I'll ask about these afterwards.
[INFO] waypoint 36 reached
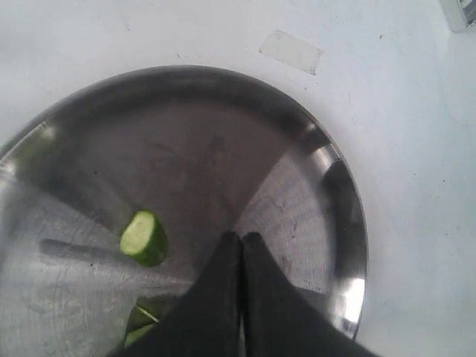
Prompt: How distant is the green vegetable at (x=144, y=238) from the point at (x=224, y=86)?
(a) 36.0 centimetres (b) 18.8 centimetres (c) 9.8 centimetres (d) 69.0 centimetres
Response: c

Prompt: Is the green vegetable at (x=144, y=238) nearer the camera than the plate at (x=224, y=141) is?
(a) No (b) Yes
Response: b

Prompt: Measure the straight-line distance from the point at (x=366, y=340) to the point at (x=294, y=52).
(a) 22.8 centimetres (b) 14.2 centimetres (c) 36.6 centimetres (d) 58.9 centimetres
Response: a

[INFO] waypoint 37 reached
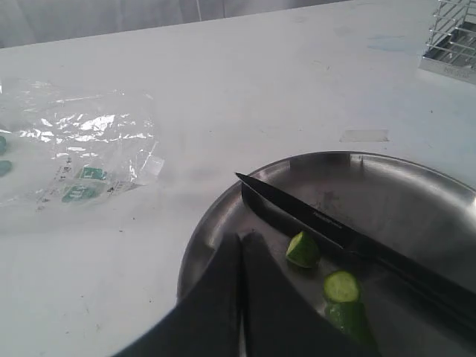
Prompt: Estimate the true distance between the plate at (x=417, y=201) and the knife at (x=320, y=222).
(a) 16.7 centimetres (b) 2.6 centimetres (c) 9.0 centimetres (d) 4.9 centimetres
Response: c

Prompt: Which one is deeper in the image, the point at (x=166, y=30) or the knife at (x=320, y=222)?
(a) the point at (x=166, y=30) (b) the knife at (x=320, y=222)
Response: a

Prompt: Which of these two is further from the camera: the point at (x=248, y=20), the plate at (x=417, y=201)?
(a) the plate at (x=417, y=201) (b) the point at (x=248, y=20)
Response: b

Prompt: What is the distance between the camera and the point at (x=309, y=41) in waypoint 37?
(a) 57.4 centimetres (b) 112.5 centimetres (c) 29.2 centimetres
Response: a

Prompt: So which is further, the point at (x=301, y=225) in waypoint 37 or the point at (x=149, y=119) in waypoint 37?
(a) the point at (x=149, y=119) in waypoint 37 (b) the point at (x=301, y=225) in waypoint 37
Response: a

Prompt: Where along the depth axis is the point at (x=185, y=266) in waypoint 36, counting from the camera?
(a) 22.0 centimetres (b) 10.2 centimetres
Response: a

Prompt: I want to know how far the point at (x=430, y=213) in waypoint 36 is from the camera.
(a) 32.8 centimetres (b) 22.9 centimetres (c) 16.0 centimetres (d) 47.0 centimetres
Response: a

